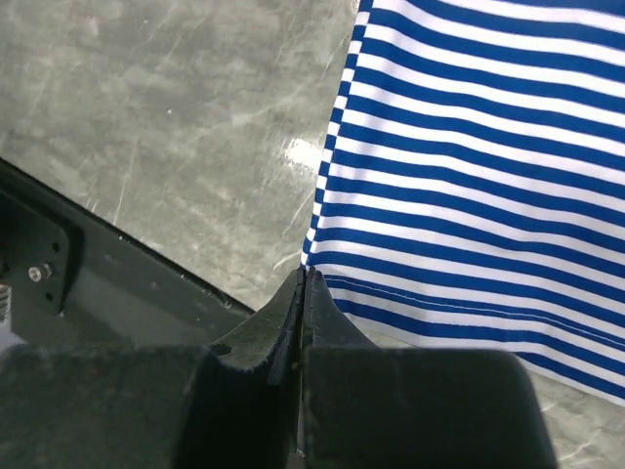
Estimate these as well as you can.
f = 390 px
estimated depth of the point at column 229, row 179: 8 in
farther of the point at column 191, row 84 and the point at column 595, row 381: The point at column 191, row 84
measured distance the point at column 229, row 179 to the point at column 595, row 381: 7 in
the point at column 503, row 235 observed depth: 6 in
depth at the point at column 283, row 43: 7 in
nearest to cam (the point at column 507, row 162|the point at column 263, row 105): The point at column 507, row 162
